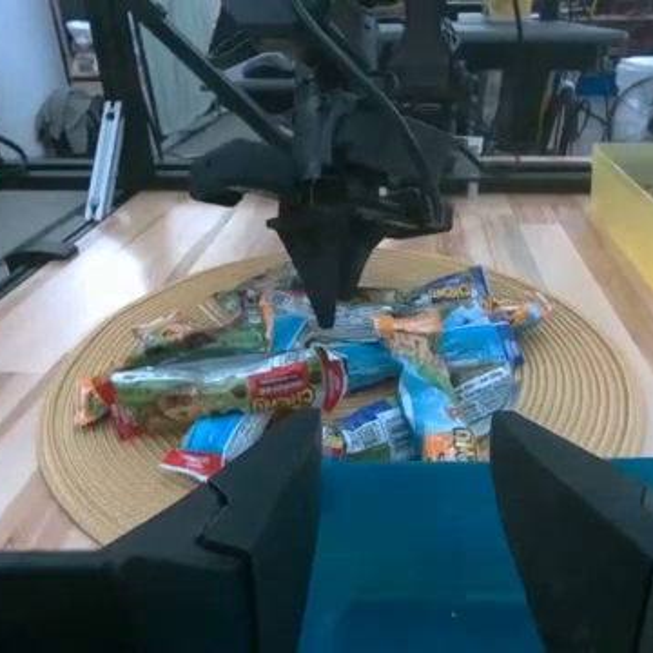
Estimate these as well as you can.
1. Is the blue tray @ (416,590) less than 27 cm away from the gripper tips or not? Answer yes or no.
Yes
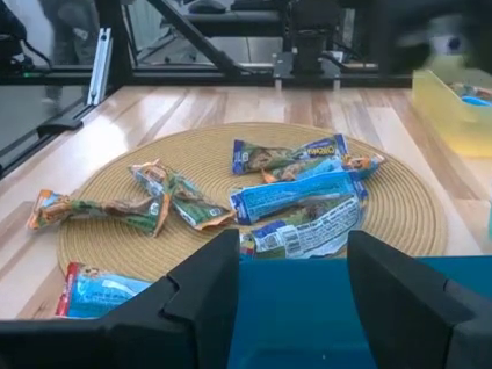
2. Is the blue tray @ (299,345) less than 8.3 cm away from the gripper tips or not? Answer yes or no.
No
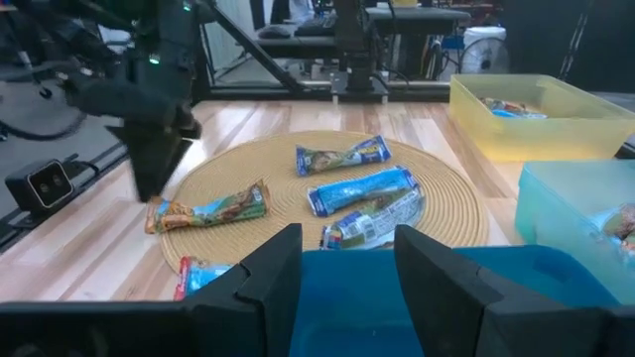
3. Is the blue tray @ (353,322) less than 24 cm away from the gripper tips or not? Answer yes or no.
Yes
